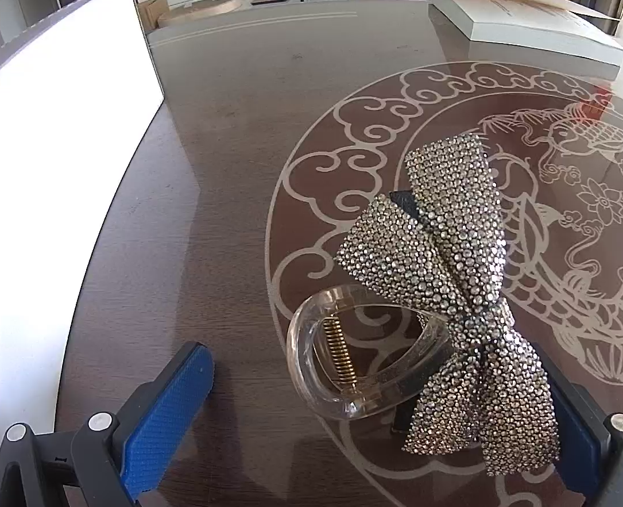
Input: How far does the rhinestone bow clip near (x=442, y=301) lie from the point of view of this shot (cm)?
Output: It's roughly 7.3cm from the lens.
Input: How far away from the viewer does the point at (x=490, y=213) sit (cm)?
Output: 7.3cm.
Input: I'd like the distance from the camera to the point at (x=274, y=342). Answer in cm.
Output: About 12.2cm from the camera.
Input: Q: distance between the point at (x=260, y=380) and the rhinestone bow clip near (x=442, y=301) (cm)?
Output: Around 7.1cm.
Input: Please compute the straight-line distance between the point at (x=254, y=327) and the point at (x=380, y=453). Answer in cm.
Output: Straight line: 6.2cm.
